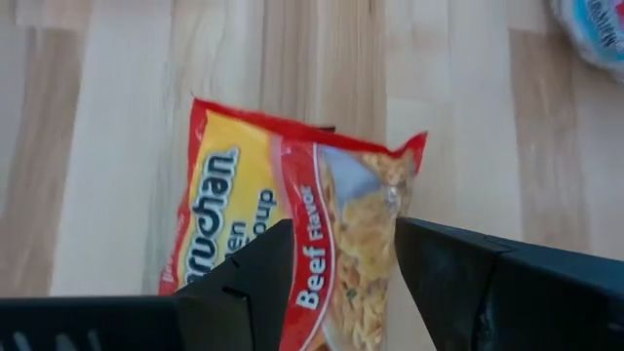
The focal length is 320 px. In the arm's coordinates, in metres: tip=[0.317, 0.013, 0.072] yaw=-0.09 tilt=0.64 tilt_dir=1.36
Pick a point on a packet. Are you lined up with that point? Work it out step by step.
Packet: at (336, 239)
Spot straight below the gripper: (332, 242)
Offset right in the image ~ 0.003 m
Offset up in the image ~ 0.001 m
Image right, in the arm's axes = (cos(yaw), sin(yaw)) = (cos(-0.09), sin(-0.09)) = (0.996, -0.090)
Image up, in the arm's axes = (-sin(yaw), cos(yaw)) = (0.090, 0.996)
Move = offset right * image right + offset up * image up = 0.003 * (0.996, -0.090) + 0.001 * (0.090, 0.996) = (0.003, 0.001) m
Target = tip + move = (0.317, 0.013) + (0.003, 0.001) = (0.320, 0.014) m
Length of the move = sqrt(0.003**2 + 0.001**2) = 0.003 m
Lined up (within 0.02 m)? 0.003 < 0.02, so yes
